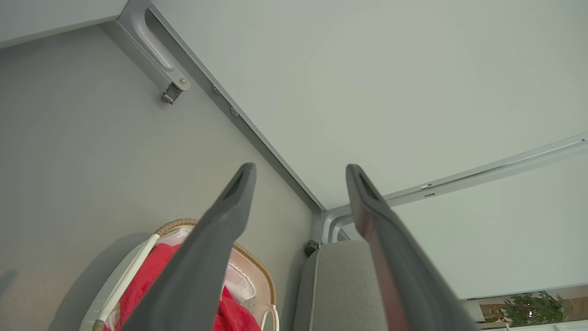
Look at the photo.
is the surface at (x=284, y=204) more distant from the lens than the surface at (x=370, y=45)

yep

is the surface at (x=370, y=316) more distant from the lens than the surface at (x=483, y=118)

nope

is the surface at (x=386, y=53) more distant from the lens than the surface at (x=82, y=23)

yep

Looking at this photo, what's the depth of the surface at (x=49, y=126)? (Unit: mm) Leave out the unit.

377

